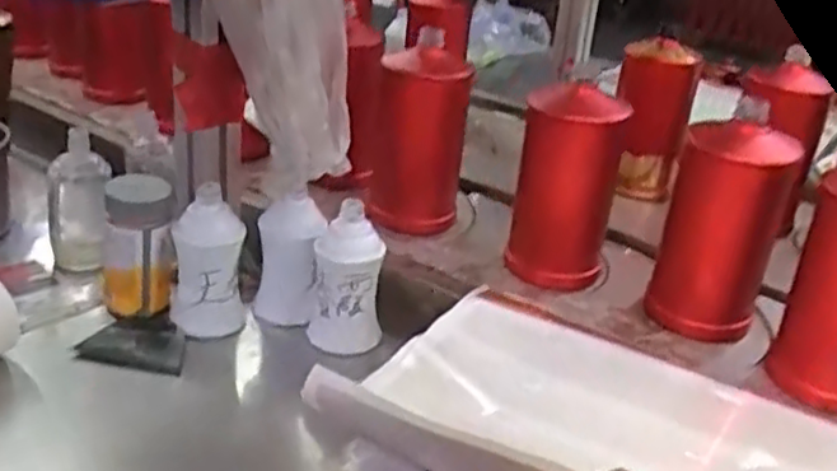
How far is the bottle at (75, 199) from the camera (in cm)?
74.5
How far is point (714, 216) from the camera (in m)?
0.648
